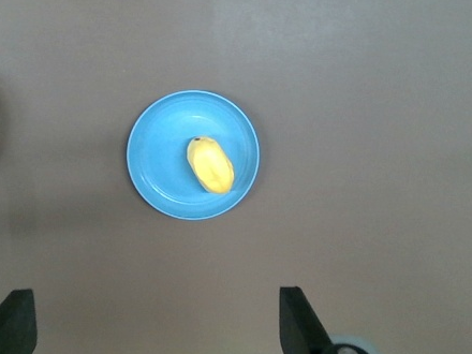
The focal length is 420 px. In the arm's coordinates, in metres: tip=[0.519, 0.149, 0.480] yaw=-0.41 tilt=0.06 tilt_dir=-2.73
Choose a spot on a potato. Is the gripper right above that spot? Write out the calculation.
Potato: pixel (209, 163)
Going straight down, the gripper lands at: (188, 131)
Offset right in the image ≈ 0.031 m
Offset up in the image ≈ -0.039 m
Image right, in the arm's axes = (cos(yaw), sin(yaw)) = (cos(-0.41), sin(-0.41)) = (0.917, -0.399)
Image up, in the arm's axes = (-sin(yaw), cos(yaw)) = (0.399, 0.917)
Move = offset right × image right + offset up × image up = 0.031 × (0.917, -0.399) + (-0.039) × (0.399, 0.917) = (0.013, -0.048) m
Target = tip + move = (0.519, 0.149) + (0.013, -0.048) = (0.532, 0.101) m
Distance to move = √(0.013² + (-0.048)²) = 0.050 m
Lined up (within 0.02 m)? 0.050 ≥ 0.02, so no
